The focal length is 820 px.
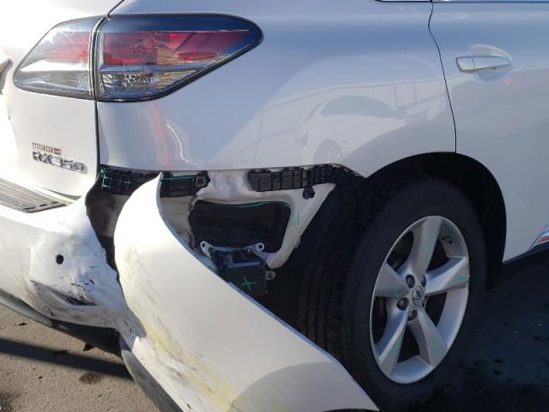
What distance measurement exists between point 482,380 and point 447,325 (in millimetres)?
358

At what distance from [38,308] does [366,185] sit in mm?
995

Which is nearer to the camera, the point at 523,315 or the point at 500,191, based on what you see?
the point at 500,191

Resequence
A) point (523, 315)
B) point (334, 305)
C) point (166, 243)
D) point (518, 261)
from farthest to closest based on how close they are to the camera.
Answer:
point (523, 315)
point (518, 261)
point (334, 305)
point (166, 243)

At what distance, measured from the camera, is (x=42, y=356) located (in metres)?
3.22

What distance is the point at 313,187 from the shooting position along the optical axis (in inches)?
90.4

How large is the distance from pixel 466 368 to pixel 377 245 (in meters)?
1.01

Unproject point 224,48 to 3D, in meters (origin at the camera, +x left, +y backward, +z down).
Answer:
(0.13, -2.11, -0.41)

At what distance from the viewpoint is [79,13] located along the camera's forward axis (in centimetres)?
217

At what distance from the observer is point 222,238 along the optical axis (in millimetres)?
2225

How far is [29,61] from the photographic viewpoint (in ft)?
7.46

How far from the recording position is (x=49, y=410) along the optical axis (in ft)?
9.40

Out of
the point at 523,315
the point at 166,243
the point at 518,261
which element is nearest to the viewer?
the point at 166,243

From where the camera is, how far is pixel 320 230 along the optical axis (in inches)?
92.2

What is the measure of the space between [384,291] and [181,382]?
767mm

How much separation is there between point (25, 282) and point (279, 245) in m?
0.70

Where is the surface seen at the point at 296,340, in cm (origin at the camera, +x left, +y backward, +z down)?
(-6, -204, 33)

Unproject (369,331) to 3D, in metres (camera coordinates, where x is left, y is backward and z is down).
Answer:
(-0.29, -2.50, 0.38)

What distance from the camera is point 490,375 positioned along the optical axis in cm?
312

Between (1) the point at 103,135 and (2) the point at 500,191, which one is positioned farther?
(2) the point at 500,191

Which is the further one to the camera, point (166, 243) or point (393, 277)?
point (393, 277)

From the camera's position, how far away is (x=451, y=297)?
2.88 meters

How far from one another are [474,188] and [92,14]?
57.3 inches
